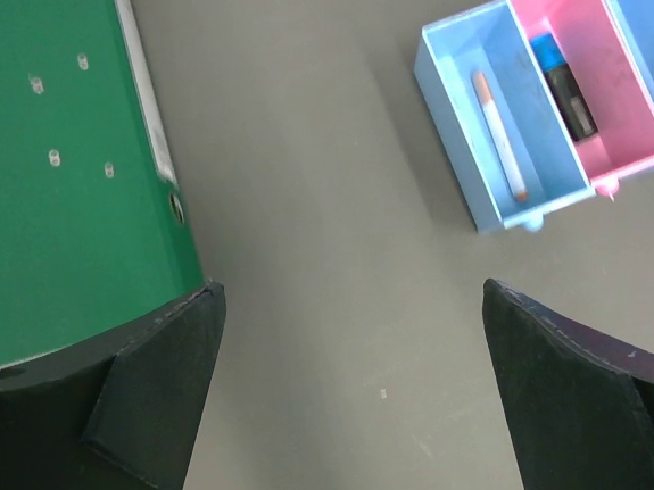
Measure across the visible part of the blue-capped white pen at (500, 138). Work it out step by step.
Physical size ≈ 12.4 cm
Endpoints: (476, 71), (522, 199)
Size in pixels = √((522 − 476)² + (199 − 71)²) = 136 px
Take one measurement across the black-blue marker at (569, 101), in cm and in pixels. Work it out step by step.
Physical size ≈ 10.2 cm
Endpoints: (541, 36), (586, 137)
Size in pixels = √((586 − 541)² + (137 − 36)²) = 111 px
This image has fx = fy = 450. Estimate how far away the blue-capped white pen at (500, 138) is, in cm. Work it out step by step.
Distance = focal length × physical size ÷ size in pixels = 450 × 12.4 ÷ 136 = 41.0 cm
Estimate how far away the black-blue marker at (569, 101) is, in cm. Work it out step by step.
Distance = focal length × physical size ÷ size in pixels = 450 × 10.2 ÷ 111 = 41.4 cm
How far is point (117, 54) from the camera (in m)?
0.328
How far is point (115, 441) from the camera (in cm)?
8.3
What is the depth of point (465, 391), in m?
0.390
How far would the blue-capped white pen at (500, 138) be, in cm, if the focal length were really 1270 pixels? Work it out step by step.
Distance = focal length × physical size ÷ size in pixels = 1270 × 12.4 ÷ 136 = 115.8 cm
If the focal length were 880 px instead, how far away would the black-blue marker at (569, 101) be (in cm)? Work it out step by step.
Distance = focal length × physical size ÷ size in pixels = 880 × 10.2 ÷ 111 = 80.9 cm
